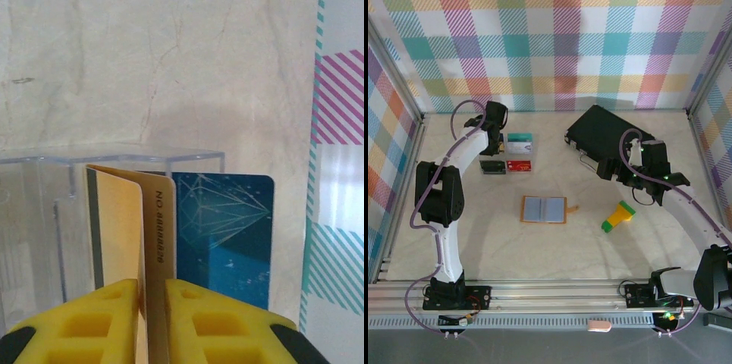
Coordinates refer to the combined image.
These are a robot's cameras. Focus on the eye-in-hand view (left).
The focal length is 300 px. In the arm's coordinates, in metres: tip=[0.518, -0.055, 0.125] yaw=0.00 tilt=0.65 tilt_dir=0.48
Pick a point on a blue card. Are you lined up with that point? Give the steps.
Blue card: at (233, 227)
Where the gripper would land if lowered straight down: (144, 290)
Gap right in the image ≈ 0.029 m
Gap up in the image ≈ 0.019 m
Image right, in the arm's axes = (cos(yaw), sin(yaw)) = (cos(0.00), sin(0.00)) = (1.000, 0.000)
Image up, in the arm's axes = (-sin(yaw), cos(yaw)) = (0.000, 1.000)
Move = gap right · image right + gap up · image up = 0.029 · (1.000, 0.000) + 0.019 · (0.000, 1.000) = (0.029, 0.019) m
Goal = tip + move = (0.518, -0.055) + (0.029, 0.019) = (0.547, -0.036) m
Distance to move = √(0.029² + 0.019²) = 0.035 m
Lined up (within 0.02 m)? 0.035 ≥ 0.02, so no
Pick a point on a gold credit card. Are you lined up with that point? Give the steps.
Gold credit card: at (157, 227)
Where the gripper would land if lowered straight down: (144, 290)
Gap right in the image ≈ 0.005 m
Gap up in the image ≈ 0.021 m
Image right, in the arm's axes = (cos(yaw), sin(yaw)) = (cos(0.00), sin(0.00)) = (1.000, 0.000)
Image up, in the arm's axes = (-sin(yaw), cos(yaw)) = (0.000, 1.000)
Move = gap right · image right + gap up · image up = 0.005 · (1.000, 0.000) + 0.021 · (0.000, 1.000) = (0.005, 0.021) m
Goal = tip + move = (0.518, -0.055) + (0.005, 0.021) = (0.523, -0.034) m
Distance to move = √(0.005² + 0.021²) = 0.022 m
Lined up (within 0.02 m)? 0.022 ≥ 0.02, so no
